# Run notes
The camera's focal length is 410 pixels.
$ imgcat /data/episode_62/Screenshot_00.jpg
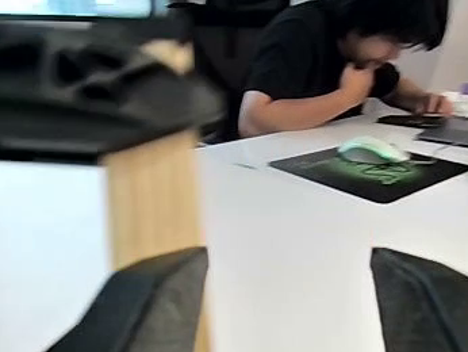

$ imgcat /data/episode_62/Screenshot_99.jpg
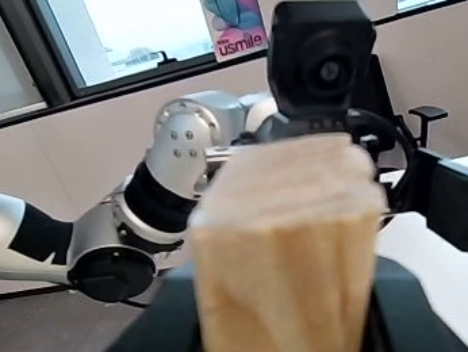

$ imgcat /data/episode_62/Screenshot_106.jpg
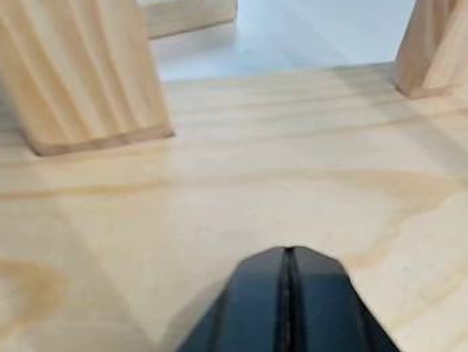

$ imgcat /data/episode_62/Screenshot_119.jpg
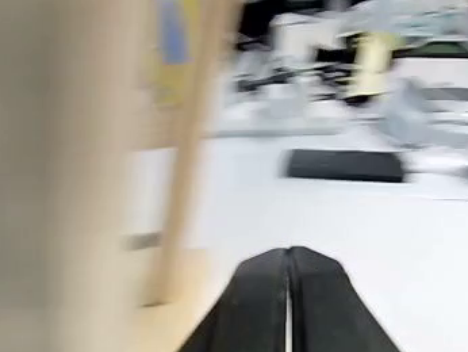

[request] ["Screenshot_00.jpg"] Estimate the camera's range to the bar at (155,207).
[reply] 11.7 cm
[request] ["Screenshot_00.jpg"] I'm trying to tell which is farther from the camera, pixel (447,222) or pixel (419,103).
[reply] Pixel (419,103)
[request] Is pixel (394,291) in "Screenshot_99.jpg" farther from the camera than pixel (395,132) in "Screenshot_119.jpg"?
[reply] Nope
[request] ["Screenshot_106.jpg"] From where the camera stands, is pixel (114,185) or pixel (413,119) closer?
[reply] Pixel (114,185)
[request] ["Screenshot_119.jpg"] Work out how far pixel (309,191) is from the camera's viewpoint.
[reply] 47.4 cm
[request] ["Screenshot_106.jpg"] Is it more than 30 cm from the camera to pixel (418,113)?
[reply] Nope
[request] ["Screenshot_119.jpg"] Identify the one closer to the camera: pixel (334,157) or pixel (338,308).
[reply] Pixel (338,308)
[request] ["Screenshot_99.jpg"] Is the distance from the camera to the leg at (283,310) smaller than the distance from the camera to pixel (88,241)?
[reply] Yep
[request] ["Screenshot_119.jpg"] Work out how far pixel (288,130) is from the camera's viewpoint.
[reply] 64.0 cm
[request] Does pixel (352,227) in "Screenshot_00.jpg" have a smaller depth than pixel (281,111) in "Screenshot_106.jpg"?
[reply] Nope
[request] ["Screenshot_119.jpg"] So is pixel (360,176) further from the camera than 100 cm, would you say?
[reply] Nope
